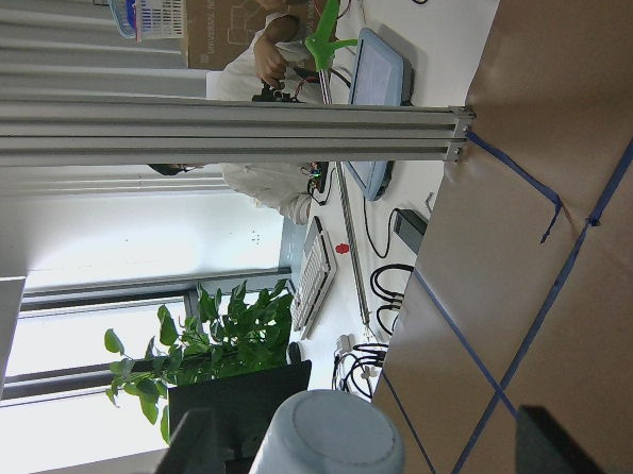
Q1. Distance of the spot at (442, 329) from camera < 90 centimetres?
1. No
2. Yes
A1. 2.

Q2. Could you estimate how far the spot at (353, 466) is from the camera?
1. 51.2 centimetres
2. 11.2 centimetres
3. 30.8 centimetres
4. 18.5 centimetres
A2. 4.

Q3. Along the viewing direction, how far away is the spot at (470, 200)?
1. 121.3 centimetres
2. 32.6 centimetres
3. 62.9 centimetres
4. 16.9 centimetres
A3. 3.

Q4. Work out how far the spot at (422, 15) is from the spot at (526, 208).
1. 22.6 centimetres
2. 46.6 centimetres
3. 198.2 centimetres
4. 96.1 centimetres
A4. 2.

